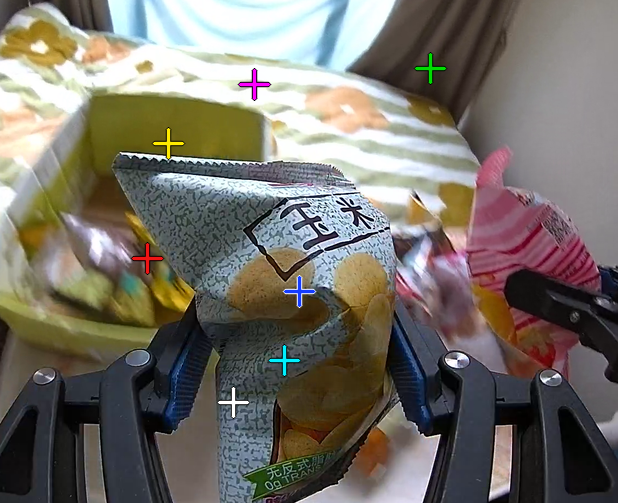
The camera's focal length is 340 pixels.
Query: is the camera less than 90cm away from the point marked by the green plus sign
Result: no
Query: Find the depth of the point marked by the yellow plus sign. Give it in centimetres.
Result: 44.1cm
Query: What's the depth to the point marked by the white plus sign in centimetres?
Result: 8.7cm
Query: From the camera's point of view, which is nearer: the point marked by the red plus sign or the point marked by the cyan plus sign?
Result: the point marked by the cyan plus sign
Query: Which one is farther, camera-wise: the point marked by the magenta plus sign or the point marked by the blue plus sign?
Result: the point marked by the magenta plus sign
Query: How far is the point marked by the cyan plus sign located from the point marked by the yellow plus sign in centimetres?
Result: 44.7cm
